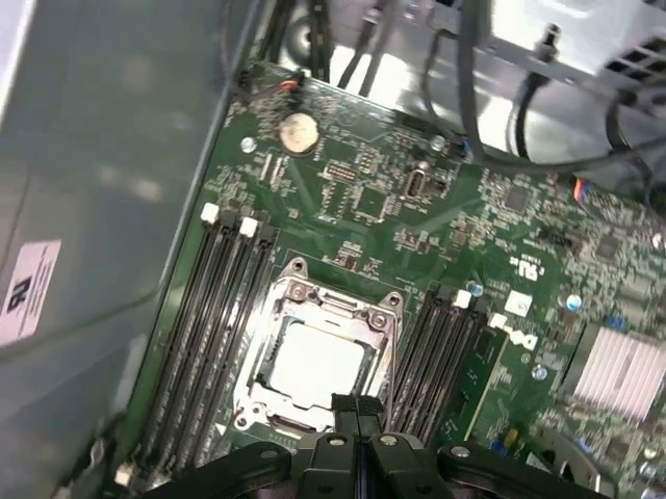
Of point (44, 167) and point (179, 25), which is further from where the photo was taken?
point (179, 25)

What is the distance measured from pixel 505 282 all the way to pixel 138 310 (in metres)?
0.195

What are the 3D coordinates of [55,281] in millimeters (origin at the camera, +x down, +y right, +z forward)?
(8, -86, 127)

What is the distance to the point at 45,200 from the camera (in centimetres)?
10.9

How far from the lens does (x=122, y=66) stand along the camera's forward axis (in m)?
0.121

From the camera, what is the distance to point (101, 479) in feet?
0.768

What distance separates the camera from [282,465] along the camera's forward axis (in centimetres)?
10.0

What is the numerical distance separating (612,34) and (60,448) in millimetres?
273

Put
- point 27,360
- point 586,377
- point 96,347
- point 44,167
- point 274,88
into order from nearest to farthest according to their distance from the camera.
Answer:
1. point 44,167
2. point 27,360
3. point 96,347
4. point 274,88
5. point 586,377

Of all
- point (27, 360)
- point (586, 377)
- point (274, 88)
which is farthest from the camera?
point (586, 377)

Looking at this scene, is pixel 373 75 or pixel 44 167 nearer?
pixel 44 167

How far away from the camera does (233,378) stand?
0.231 meters

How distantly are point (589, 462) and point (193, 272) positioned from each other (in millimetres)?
210

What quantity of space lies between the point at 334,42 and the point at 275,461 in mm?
218

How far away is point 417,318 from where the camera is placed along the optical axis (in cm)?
23.0

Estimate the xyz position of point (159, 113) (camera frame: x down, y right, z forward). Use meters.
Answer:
(-0.053, -0.065, 0.154)

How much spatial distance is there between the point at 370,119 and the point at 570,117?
0.118 metres

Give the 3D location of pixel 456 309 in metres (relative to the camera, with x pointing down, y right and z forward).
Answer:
(0.029, 0.065, 0.216)

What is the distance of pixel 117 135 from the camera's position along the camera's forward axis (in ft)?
0.432

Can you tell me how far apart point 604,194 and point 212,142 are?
0.713ft

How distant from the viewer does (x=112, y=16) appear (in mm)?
109

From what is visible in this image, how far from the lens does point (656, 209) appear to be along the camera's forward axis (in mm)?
223
